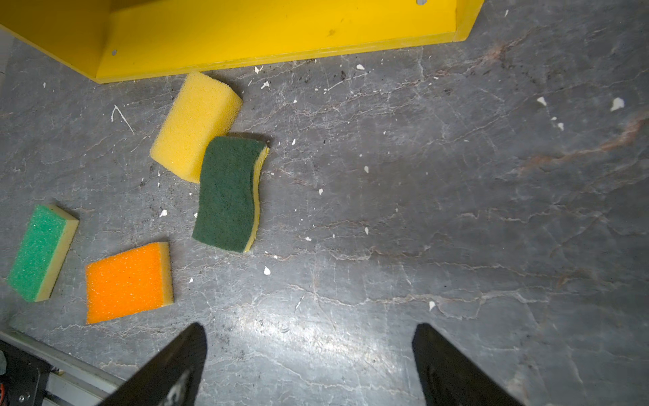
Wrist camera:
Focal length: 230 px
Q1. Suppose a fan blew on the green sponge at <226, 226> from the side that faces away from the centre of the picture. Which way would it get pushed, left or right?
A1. right

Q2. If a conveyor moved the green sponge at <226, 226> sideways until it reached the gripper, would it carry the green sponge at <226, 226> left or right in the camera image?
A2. right

